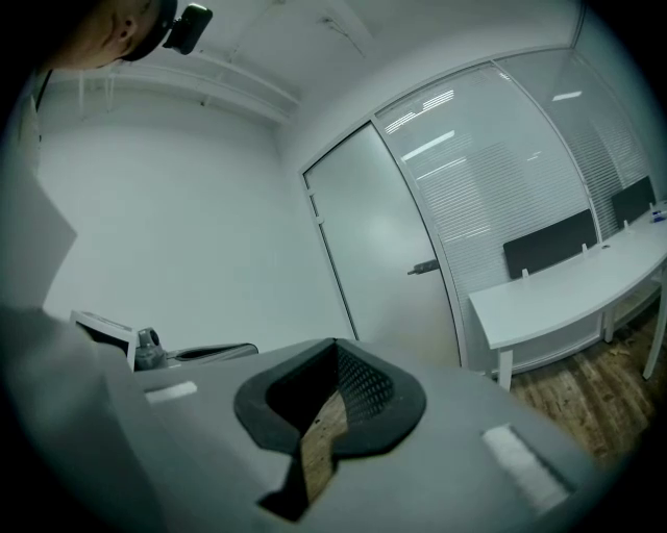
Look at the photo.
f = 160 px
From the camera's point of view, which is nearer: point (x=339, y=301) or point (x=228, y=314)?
point (x=228, y=314)
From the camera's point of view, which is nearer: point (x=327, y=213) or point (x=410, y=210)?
point (x=410, y=210)
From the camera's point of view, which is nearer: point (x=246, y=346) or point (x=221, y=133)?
point (x=246, y=346)
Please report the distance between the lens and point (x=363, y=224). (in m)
1.26 meters
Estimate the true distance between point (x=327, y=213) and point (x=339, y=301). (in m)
0.84 meters
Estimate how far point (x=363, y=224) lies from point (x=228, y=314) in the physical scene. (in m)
1.25 meters
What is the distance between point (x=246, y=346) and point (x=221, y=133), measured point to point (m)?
2.19 meters
